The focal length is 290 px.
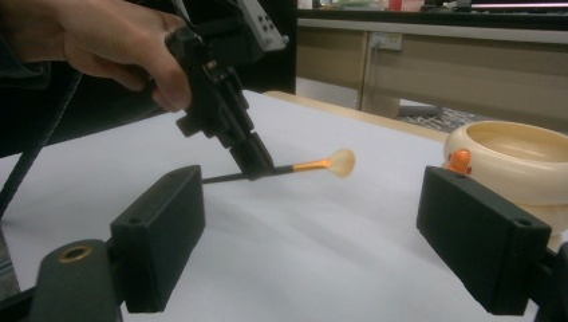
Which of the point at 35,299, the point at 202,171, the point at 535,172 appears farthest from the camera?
the point at 202,171

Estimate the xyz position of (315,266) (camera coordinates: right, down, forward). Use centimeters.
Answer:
(2.8, 9.2, 25.3)

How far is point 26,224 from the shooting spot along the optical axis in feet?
1.00

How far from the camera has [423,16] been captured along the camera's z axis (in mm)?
1017

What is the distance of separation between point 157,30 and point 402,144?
0.37 m

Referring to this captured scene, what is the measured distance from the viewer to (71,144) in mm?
466

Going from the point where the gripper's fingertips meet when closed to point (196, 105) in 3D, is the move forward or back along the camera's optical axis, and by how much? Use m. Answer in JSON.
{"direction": "forward", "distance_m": 0.108}

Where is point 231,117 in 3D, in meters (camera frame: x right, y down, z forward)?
(-0.045, -0.037, 0.247)

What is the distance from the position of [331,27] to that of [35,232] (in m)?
1.76

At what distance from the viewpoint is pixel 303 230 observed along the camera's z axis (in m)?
0.29

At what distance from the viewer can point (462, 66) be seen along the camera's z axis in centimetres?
143.1

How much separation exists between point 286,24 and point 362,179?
49.47 inches

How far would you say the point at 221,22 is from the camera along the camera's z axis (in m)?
0.20

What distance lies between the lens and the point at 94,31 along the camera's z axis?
0.20 meters

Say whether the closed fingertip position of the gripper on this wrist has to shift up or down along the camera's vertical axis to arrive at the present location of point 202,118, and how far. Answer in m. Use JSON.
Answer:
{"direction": "up", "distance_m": 0.039}

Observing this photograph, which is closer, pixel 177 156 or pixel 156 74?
pixel 156 74

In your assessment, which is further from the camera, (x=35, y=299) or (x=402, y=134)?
(x=402, y=134)

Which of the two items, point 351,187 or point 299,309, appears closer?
point 299,309

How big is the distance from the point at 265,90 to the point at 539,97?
1288 mm

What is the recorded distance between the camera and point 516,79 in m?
1.33

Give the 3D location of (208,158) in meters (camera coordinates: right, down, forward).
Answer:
(-0.109, -0.003, 0.419)

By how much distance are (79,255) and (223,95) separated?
0.22m

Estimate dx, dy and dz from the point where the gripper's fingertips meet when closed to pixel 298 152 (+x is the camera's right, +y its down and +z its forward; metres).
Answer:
(0.012, -0.019, 0.323)

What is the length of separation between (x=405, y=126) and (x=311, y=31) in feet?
4.91

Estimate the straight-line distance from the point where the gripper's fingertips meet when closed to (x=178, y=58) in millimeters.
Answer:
149

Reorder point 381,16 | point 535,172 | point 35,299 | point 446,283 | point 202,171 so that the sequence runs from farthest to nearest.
point 381,16
point 202,171
point 446,283
point 535,172
point 35,299

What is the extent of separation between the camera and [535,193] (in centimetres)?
20.2
